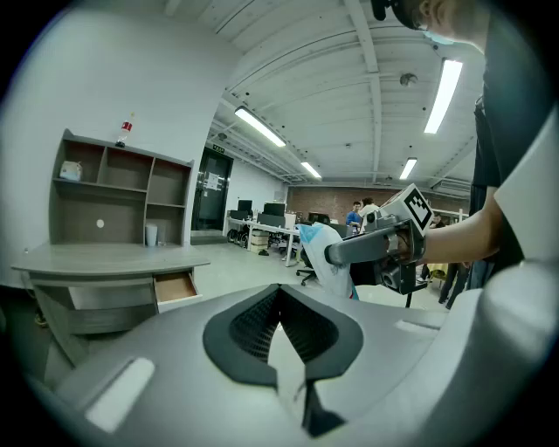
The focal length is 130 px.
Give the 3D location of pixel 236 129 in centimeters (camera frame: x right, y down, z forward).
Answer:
(-100.5, -210.5, 257.2)

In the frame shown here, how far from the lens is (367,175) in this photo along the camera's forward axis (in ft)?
13.194

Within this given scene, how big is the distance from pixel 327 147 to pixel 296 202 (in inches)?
107.90

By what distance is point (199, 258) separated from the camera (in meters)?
0.652

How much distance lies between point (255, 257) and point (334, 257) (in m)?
3.028

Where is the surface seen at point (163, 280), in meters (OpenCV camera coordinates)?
(-0.595, 0.299, 0.514)

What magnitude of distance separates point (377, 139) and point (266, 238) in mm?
3441

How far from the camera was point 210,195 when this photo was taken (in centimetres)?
360.8

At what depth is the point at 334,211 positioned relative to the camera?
485.4 centimetres

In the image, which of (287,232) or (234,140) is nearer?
(287,232)

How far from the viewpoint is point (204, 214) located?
353.0 cm

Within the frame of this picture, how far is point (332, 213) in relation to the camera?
4.875m

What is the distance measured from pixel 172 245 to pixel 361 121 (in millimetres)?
3182

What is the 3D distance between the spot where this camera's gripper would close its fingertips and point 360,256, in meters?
0.094

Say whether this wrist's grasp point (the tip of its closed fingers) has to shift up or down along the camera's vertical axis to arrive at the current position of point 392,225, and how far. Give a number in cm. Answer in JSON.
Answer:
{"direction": "up", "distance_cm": 4.9}

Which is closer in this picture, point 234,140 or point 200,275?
point 200,275

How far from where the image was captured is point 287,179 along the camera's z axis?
207.19 inches

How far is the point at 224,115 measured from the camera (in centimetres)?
210.9

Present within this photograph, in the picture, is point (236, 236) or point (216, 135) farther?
point (236, 236)

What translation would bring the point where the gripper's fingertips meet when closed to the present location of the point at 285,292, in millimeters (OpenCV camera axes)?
(-5, -1, -18)

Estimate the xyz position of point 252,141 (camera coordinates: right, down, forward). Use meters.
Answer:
(-0.708, -2.057, 3.051)

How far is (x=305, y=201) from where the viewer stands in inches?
210.30

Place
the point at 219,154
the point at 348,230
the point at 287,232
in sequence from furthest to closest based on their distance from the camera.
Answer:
the point at 219,154 > the point at 287,232 > the point at 348,230

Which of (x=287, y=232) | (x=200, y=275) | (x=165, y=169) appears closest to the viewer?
(x=165, y=169)

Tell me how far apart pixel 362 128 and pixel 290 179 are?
3.459 m

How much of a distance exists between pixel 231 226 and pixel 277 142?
281.2 centimetres

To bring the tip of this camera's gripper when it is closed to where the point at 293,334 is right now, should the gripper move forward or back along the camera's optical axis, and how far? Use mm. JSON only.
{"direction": "back", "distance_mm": 26}
